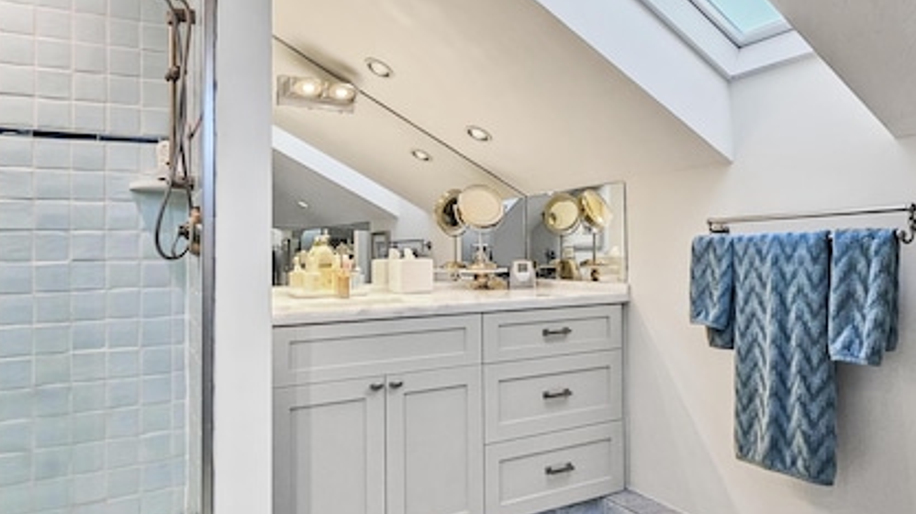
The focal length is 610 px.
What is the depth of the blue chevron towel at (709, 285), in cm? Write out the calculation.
Endpoints: (711, 234), (711, 347)
Physical size: about 37.1 cm
Size in pixels = 347 - 234 = 113 px
Distance = focal length * physical size / size in pixels = 610 * 37.1 / 113 = 200.3 cm
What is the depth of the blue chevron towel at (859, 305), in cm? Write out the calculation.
Endpoints: (866, 228), (861, 365)
Physical size: about 36.1 cm
Size in pixels = sqrt((866 - 861)^2 + (365 - 228)^2) = 137 px
Distance = focal length * physical size / size in pixels = 610 * 36.1 / 137 = 160.7 cm
